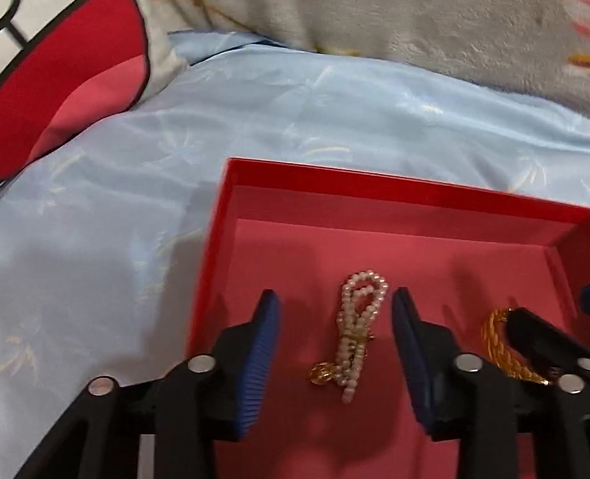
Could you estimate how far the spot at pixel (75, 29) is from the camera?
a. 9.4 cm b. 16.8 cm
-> b. 16.8 cm
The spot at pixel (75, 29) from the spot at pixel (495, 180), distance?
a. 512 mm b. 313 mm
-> b. 313 mm
